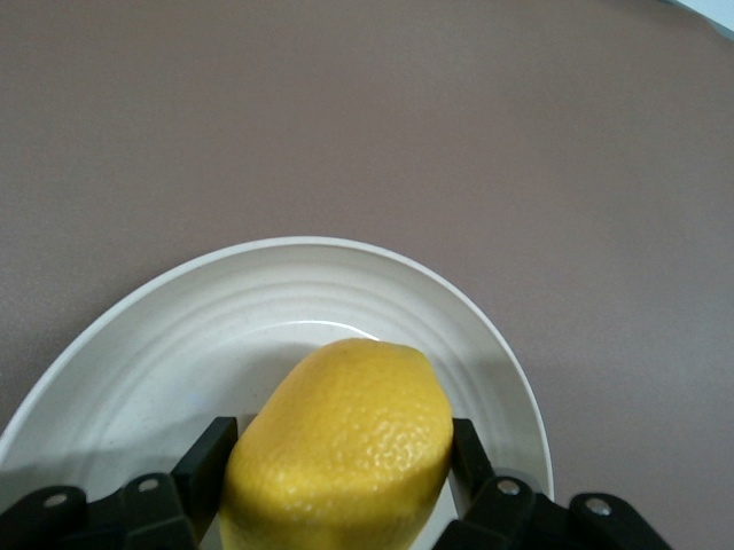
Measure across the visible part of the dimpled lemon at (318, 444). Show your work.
Actual size ≈ 6.1 cm
Edges: (236, 444), (450, 444)
Size in the image = 450 - 236 = 214 px
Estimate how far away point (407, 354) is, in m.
0.145
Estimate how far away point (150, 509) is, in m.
0.099
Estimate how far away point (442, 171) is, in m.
0.220
